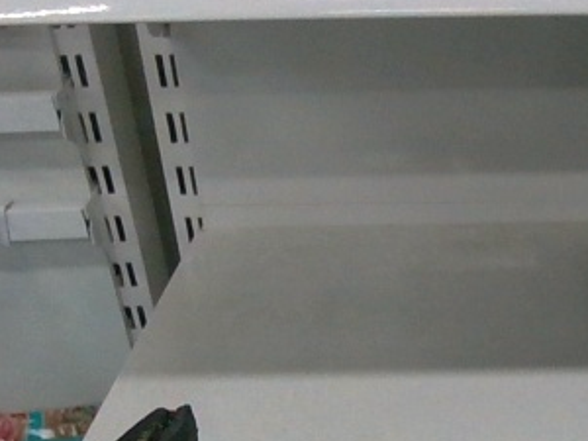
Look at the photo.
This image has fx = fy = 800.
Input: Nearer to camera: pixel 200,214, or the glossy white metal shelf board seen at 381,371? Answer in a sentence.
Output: Pixel 200,214 and the glossy white metal shelf board seen at 381,371 differ in depth, and the closer of them is the glossy white metal shelf board seen at 381,371.
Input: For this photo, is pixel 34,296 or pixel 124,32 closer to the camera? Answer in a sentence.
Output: Comparing pixel 34,296 and pixel 124,32, the smaller distance from the camera belongs to pixel 124,32.
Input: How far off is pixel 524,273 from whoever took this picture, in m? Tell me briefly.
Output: The range from the camera to pixel 524,273 is 0.594 m.
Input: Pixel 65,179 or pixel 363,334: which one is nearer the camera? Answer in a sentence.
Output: Between pixel 65,179 and pixel 363,334, the one that comes first in depth is pixel 363,334.
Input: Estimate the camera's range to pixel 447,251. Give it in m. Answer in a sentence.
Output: By my estimate, pixel 447,251 is 0.638 m from the camera.
